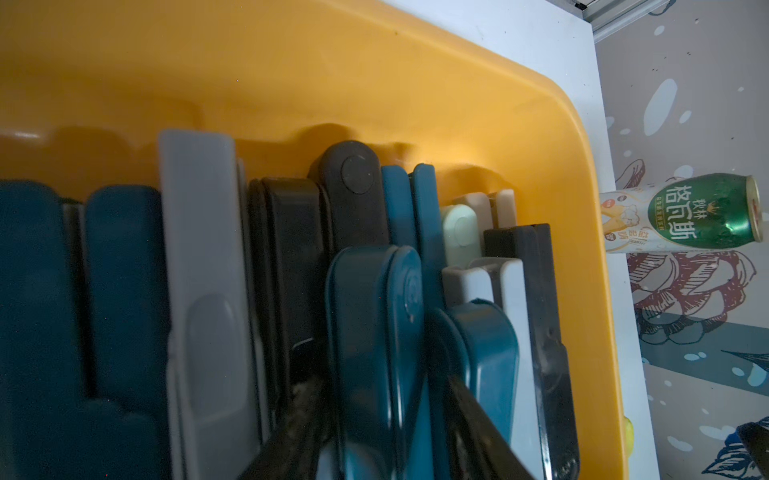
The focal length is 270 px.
The can on the left side of the tool? (yes/no)

no

Looking down the gripper's axis, how far ahead of the tips is the can?

14.9 cm along the approach axis.

